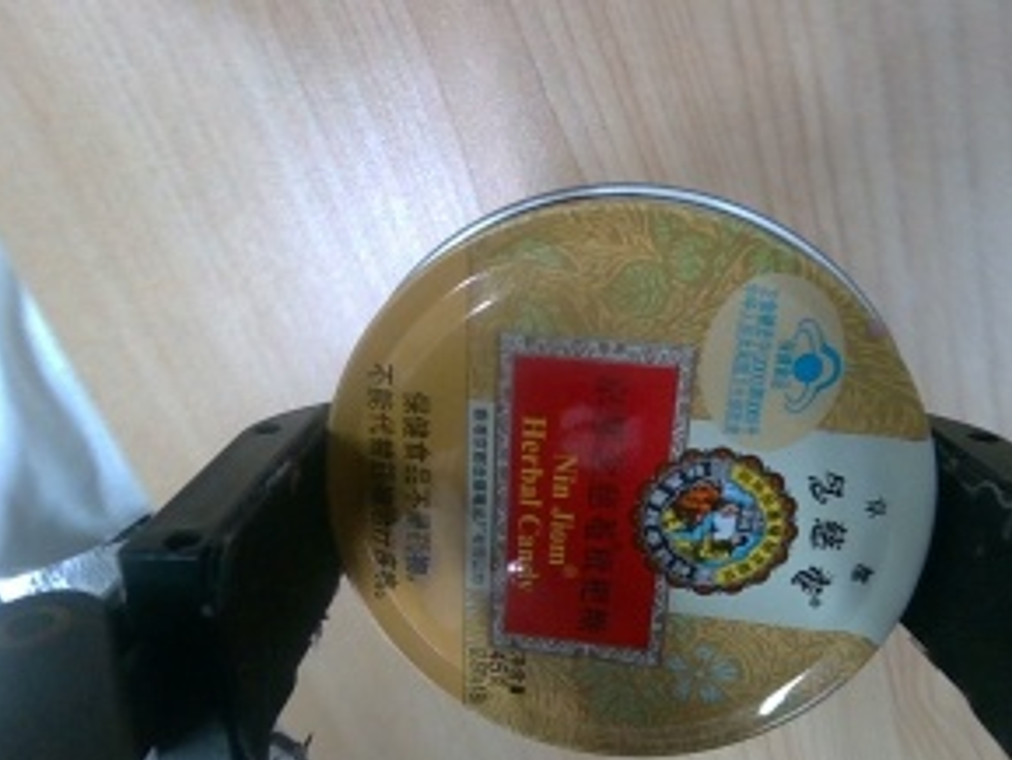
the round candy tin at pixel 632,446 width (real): 6.6 cm.
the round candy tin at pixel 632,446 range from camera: 8.1 cm.
